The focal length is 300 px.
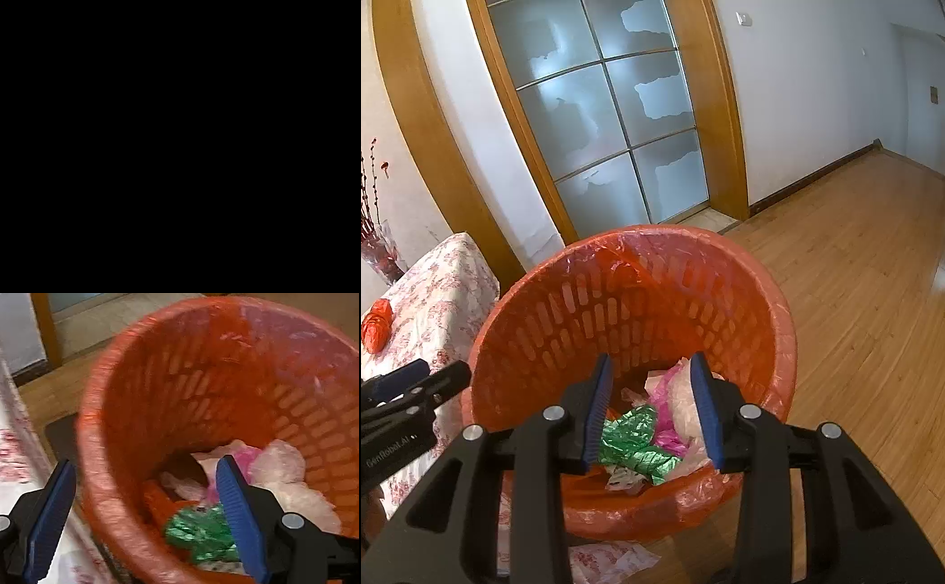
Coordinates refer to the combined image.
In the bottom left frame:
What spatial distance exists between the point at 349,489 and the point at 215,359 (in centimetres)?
20.6

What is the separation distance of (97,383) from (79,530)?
0.335ft

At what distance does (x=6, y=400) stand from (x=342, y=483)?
1.093 feet

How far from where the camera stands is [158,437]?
364 mm

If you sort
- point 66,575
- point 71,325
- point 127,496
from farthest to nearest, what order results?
point 71,325 > point 127,496 > point 66,575

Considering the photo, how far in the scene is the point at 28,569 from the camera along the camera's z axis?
66 millimetres

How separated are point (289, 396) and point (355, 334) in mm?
1744

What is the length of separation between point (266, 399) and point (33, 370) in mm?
1050

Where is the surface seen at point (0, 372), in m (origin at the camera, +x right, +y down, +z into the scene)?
(-0.150, -0.052, 0.220)

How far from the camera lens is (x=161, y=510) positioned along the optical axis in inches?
13.34

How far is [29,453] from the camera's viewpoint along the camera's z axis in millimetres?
170

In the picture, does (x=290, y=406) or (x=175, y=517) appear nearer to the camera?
(x=175, y=517)

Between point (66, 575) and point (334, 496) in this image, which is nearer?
point (66, 575)

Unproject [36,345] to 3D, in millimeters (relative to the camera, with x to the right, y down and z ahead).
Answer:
(-552, -349, 1038)

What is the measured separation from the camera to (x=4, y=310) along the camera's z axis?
0.834m

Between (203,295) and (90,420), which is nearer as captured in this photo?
(90,420)

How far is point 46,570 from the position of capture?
7.7cm

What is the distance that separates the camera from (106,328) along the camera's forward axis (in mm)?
1358

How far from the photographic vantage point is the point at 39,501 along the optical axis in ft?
0.287

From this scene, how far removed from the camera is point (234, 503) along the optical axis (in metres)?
0.103

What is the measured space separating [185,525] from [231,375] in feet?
0.571

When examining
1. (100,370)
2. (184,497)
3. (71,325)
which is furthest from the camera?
(71,325)

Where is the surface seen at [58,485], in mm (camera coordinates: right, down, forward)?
(-41, 17, 98)
